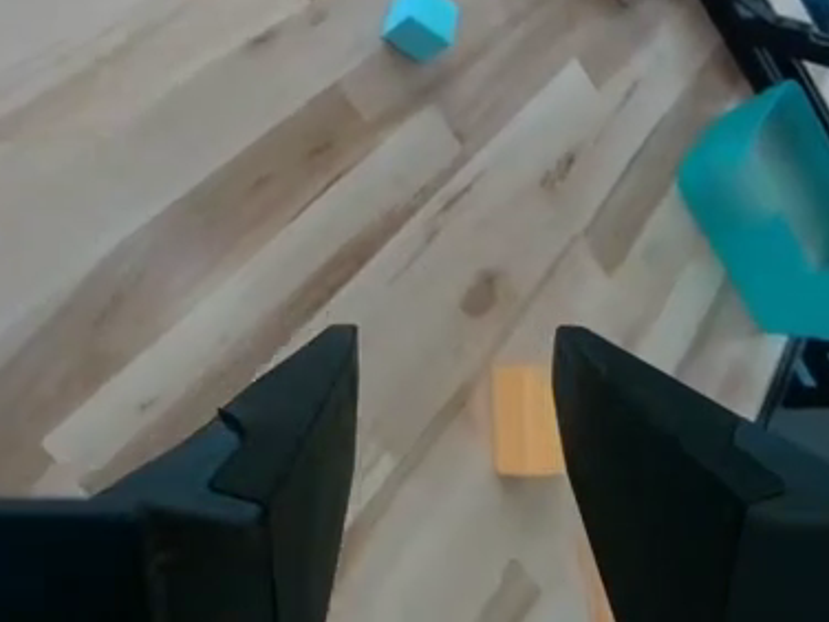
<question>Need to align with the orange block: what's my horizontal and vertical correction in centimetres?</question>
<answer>right 6 centimetres and down 18 centimetres</answer>
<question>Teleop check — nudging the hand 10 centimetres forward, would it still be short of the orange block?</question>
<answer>yes</answer>
